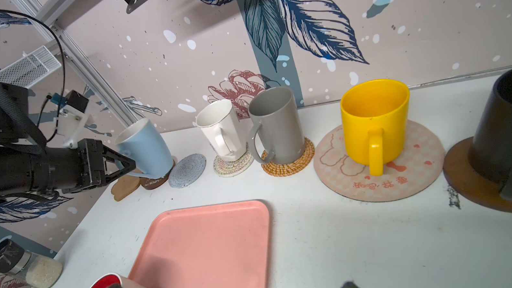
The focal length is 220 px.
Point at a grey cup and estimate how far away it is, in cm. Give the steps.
Pixel: (283, 135)
Edge pixels: (250, 132), (299, 121)
Apparent size = √((299 − 250)² + (132 − 121)²) = 50 px
Actual size ≈ 8.9 cm
Depth = focal length × actual size ÷ apparent size = 220 × 8.9 ÷ 50 = 39.2 cm
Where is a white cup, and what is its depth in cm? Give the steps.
Pixel: (221, 129)
Edge pixels: (207, 138), (239, 124)
Apparent size = √((239 − 207)² + (138 − 124)²) = 35 px
Actual size ≈ 7.0 cm
Depth = focal length × actual size ÷ apparent size = 220 × 7.0 ÷ 35 = 44.0 cm
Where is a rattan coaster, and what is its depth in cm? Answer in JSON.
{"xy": [276, 170], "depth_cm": 42.4}
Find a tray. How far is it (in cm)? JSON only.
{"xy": [201, 260], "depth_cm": 37.2}
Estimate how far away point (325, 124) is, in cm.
45.2
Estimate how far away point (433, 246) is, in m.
0.25
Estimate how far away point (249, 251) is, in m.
0.34
